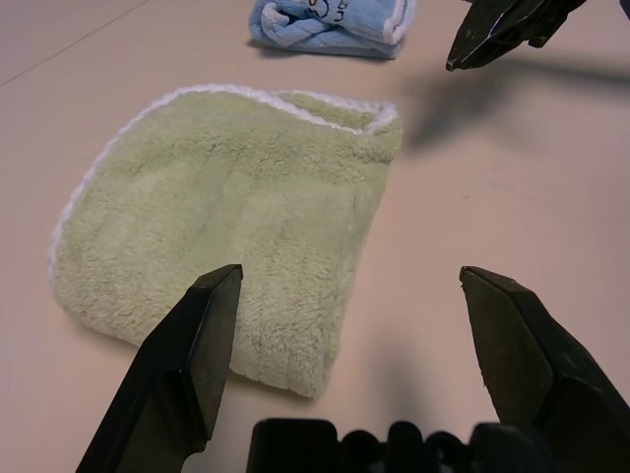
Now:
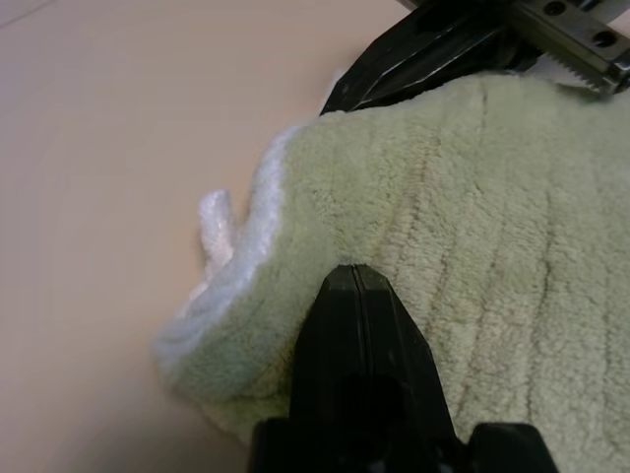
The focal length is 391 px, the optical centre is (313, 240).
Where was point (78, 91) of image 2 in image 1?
[45, 171]
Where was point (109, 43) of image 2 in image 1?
[69, 132]
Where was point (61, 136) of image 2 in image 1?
[34, 205]
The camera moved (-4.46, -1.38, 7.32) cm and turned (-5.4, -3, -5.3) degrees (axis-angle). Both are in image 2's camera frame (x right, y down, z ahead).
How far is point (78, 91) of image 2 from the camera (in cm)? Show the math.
In image 1: (45, 171)
Lens distortion: small
Without the rotation = (45, 171) rotated by (5.4, 3, 5.3) degrees = (77, 112)
Disparity in y = 112 - 91 = 21 px
Pixels from centre = 112 - 240 = -128 px
Depth = (focal length * move down - pixels from centre * move ahead) / disparity = (391 * (-1.38) - (-128) * 7.32) / 21 = (-539.58 - (-936.96)) / 21 = 397.38 / 21 = 18.9 cm
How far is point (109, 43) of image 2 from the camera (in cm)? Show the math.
In image 1: (69, 132)
Lens distortion: small
Without the rotation = (69, 132) rotated by (5.4, 3, 5.3) degrees = (102, 74)
Disparity in y = 74 - 43 = 31 px
Pixels from centre = 74 - 240 = -166 px
Depth = (focal length * move down - pixels from centre * move ahead) / disparity = (391 * (-1.38) - (-166) * 7.32) / 31 = (-539.58 - (-1215.12)) / 31 = 675.54 / 31 = 21.8 cm
